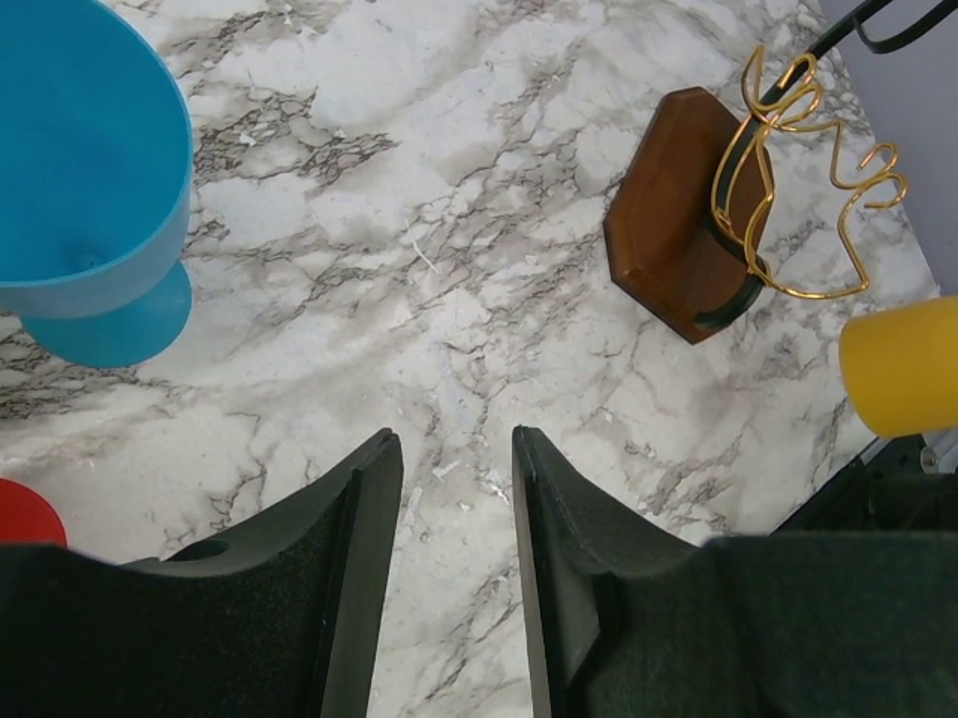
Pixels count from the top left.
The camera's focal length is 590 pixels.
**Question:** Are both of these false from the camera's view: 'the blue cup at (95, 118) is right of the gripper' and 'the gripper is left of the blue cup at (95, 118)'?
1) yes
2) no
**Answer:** 1

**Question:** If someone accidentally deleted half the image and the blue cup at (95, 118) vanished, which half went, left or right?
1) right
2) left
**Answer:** 2

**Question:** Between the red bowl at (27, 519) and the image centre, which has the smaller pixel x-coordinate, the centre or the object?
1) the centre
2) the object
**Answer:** 2

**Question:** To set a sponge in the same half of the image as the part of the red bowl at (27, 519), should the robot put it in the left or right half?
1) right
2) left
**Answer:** 2

